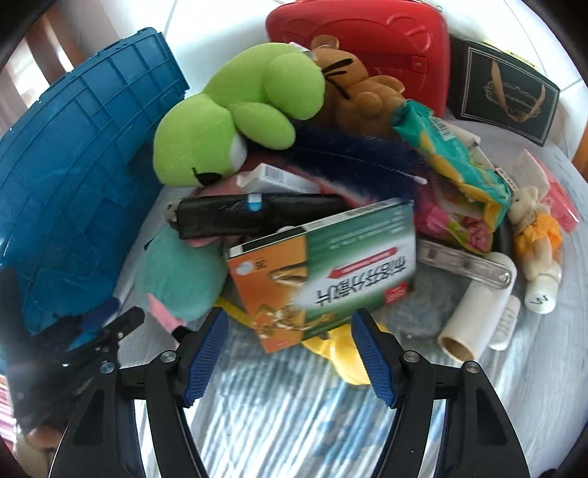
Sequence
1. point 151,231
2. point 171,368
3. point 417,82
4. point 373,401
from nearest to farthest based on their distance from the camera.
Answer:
1. point 171,368
2. point 373,401
3. point 417,82
4. point 151,231

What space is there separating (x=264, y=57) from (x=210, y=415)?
360 mm

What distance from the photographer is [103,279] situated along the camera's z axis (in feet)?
0.864

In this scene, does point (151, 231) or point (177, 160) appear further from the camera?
point (151, 231)

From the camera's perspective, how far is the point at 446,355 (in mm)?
154

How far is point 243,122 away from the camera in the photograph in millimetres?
183

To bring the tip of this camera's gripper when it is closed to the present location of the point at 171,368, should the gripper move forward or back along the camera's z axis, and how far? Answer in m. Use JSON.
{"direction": "back", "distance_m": 0.062}

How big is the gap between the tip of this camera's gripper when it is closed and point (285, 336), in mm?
31

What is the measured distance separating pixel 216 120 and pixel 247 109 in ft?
0.102

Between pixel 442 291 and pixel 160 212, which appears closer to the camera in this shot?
pixel 442 291

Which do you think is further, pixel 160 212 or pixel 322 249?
pixel 160 212

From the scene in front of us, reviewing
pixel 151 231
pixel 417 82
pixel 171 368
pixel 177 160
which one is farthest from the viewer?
pixel 151 231

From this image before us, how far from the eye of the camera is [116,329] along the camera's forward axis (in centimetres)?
14.1

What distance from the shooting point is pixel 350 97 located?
0.194m

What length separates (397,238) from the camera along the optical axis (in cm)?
16.2

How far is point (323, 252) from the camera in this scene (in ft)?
0.464

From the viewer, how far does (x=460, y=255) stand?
157mm

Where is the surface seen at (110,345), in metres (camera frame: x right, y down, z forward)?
(-0.144, 0.076, 0.126)

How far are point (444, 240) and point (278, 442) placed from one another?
9.67 inches

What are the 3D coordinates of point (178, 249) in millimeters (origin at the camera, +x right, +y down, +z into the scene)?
(-99, -1, 184)

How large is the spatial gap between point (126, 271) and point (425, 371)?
0.400 metres

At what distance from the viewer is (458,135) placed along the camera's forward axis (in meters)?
0.220

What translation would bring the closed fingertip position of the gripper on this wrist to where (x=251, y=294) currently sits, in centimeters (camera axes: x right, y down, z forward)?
(-2.4, -1.0, 0.3)

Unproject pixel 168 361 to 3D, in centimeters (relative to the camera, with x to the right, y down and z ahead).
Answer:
(-4.6, 4.2, 7.0)

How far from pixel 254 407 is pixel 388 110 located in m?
0.319

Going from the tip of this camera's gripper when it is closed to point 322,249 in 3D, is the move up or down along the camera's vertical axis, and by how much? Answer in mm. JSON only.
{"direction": "up", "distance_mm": 38}

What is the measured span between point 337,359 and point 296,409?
6.6cm
